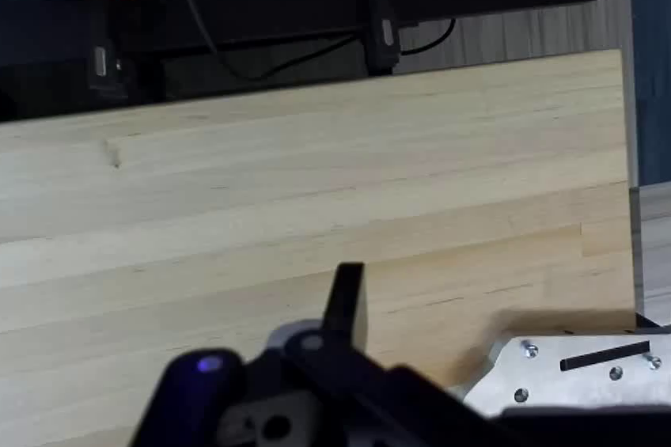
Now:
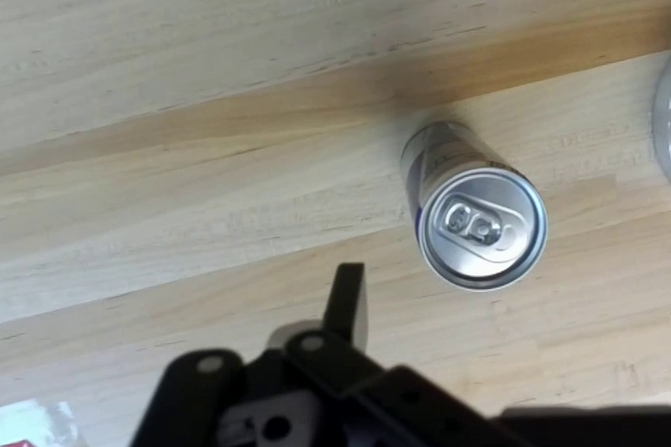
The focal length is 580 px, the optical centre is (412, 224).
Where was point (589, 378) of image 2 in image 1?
out of view
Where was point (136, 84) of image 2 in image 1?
[75, 413]
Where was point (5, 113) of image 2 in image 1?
out of view
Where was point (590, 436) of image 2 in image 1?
on the gripper
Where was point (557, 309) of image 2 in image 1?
out of view
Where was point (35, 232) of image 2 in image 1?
out of view
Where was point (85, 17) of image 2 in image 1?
[45, 374]
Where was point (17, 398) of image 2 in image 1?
out of view
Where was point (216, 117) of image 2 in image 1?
[130, 432]
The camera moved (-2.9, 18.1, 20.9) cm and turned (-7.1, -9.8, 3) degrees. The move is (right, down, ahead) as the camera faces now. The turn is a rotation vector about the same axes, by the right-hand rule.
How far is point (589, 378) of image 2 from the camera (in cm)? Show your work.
Same point in image 1: out of view, so can't triangulate
Depth: about 39.9 cm
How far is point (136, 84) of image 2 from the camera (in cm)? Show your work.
Same point in image 1: (75, 413)
Lens distortion: small
With the camera's turn undone = (75, 413) rotated by (7.1, 9.8, -3) degrees = (212, 338)
Parallax in y = 338 - 84 = 254 px
Pixels from centre = 338 - 224 = 114 px
Depth = (focal length * move down - pixels from centre * move ahead) / parallax = (580 * 18.1 - 114 * 20.9) / 254 = (10498 - 2382.6) / 254 = 8115.4 / 254 = 32.0 cm
